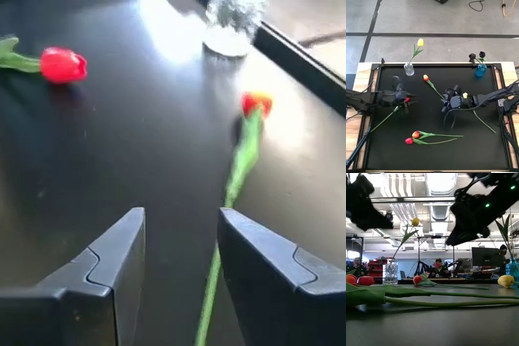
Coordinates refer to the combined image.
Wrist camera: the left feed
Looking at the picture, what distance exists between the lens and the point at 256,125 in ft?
1.029

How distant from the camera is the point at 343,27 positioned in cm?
232.8

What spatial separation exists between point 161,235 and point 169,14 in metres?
0.349

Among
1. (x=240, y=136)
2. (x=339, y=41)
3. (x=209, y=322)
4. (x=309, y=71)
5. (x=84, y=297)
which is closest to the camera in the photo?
(x=84, y=297)

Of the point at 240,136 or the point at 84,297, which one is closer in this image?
the point at 84,297

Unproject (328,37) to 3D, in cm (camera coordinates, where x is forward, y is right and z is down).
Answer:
(221.2, 106.9, -93.8)

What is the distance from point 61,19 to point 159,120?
22.3cm

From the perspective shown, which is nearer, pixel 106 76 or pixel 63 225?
pixel 63 225

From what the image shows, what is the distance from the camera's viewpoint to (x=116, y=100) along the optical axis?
32.7 centimetres

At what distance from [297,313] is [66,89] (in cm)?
32.1

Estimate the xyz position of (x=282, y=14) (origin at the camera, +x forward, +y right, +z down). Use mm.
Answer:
(2342, 803, -1171)

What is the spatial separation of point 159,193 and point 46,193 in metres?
0.092

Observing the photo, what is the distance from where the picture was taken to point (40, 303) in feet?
0.110

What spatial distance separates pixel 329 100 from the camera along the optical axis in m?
0.375

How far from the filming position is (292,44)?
0.408 metres

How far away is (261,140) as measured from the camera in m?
0.321

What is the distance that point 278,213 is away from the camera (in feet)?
0.890
